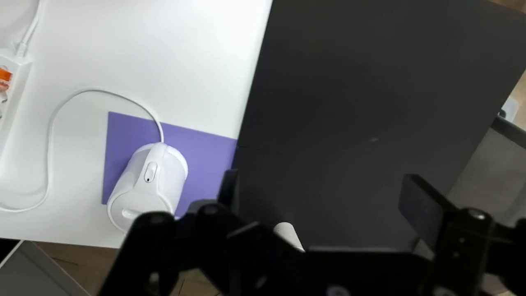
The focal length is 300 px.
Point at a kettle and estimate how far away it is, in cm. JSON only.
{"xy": [140, 201], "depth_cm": 54.8}
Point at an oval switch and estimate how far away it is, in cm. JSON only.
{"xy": [150, 172], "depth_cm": 54.3}
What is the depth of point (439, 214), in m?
0.127
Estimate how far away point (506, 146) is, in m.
1.005
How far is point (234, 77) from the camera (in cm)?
65.3
